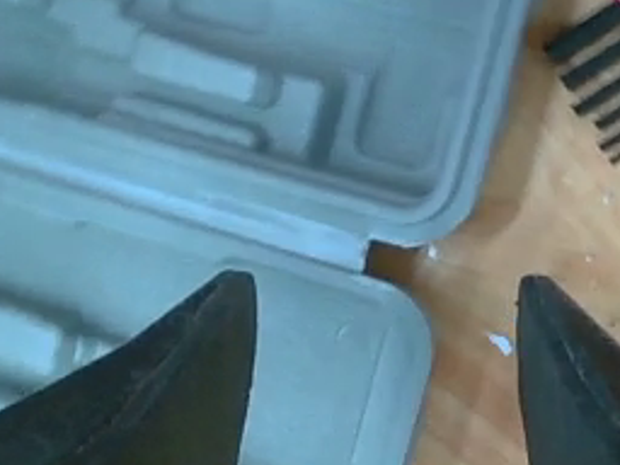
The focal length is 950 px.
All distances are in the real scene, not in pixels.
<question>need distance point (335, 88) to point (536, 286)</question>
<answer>Approximately 3.6 inches.</answer>
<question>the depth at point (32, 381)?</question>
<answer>Approximately 9.3 inches.</answer>
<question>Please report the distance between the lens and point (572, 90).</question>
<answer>Approximately 8.0 inches.</answer>
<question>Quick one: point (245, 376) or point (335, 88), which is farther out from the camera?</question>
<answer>Point (335, 88).</answer>
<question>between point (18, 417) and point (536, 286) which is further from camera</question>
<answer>Point (536, 286).</answer>
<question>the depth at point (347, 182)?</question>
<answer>Approximately 8.3 inches.</answer>
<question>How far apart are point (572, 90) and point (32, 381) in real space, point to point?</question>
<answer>Approximately 5.7 inches.</answer>
